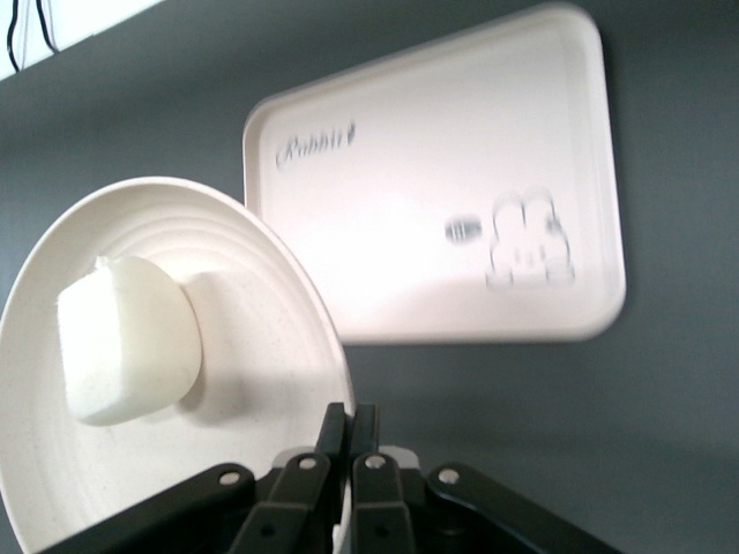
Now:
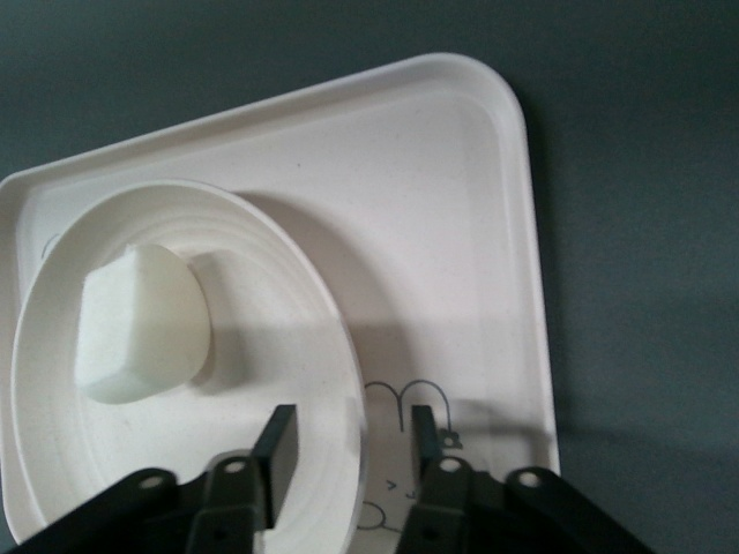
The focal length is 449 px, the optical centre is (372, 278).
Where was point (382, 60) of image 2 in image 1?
[507, 18]
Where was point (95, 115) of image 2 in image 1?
[315, 65]
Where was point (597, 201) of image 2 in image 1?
[634, 81]
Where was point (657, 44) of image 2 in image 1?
out of view
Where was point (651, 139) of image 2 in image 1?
[665, 45]
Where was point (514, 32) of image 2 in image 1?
out of view
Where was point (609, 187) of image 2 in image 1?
[640, 73]
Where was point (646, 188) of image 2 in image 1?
[661, 71]
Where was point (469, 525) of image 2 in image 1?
on the gripper
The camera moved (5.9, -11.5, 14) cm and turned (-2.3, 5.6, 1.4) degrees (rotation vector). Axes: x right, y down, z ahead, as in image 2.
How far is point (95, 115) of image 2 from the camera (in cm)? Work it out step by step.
Same point in image 1: (315, 65)
Lens distortion: small
With the camera's turn undone = (315, 65) rotated by (2.3, -5.6, -1.4) degrees = (262, 40)
Disparity in x = 262 - 95 = 167 px
Pixels from centre = 262 - 372 = -110 px
Depth = (focal length * move right - pixels from centre * move ahead) / disparity = (449 * 5.9 - (-110) * 14) / 167 = (2649.1 - (-1540)) / 167 = 4189.1 / 167 = 25.1 cm
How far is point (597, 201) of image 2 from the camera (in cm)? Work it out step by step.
Same point in image 1: (634, 81)
Lens distortion: small
With the camera's turn undone = (634, 81) rotated by (2.3, -5.6, -1.4) degrees = (577, 64)
Disparity in y = 64 - 201 = -137 px
Pixels from centre = 64 - 278 = -214 px
Depth = (focal length * move down - pixels from centre * move ahead) / disparity = (449 * (-11.5) - (-214) * 14) / (-137) = (-5163.5 - (-2996)) / (-137) = -2167.5 / (-137) = 15.8 cm
